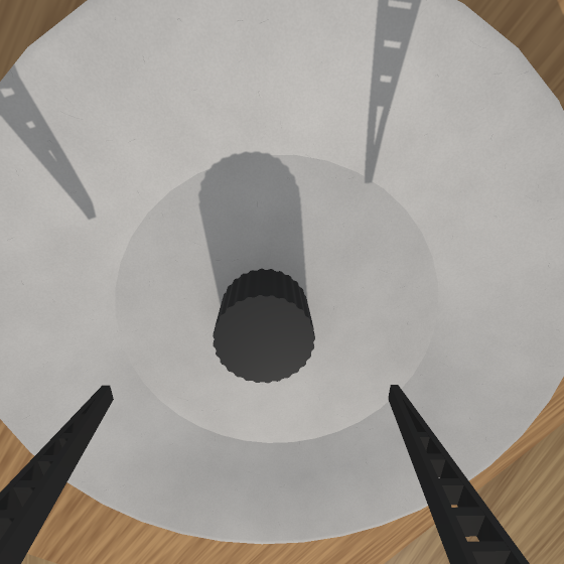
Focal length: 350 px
Measured from the fingertips in the gripper frame, the cap lies 5 millimetres right, 20 millimetres up and 14 millimetres forward.
In the plane normal to the approach direction, the tool must move to align with the plate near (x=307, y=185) by 23 millimetres right and 69 millimetres up.
In the wrist view, the vertical jog that puts the tool tip in line with pixel (x=230, y=97) is 101 millimetres up.
Measured at the fingertips, my distance to pixel (x=508, y=63) is 142 millimetres.
